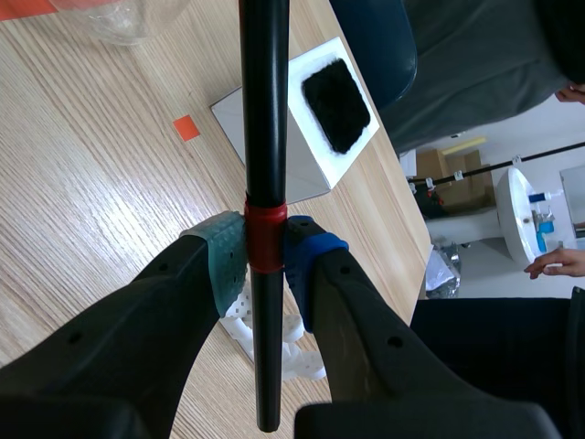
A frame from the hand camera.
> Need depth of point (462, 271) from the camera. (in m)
2.46
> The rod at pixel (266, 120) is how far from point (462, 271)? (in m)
2.65
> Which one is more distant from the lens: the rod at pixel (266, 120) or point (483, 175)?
point (483, 175)
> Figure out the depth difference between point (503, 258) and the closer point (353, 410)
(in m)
2.25
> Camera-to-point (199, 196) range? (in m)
0.30
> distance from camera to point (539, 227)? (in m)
2.29
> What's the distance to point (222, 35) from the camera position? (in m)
0.36
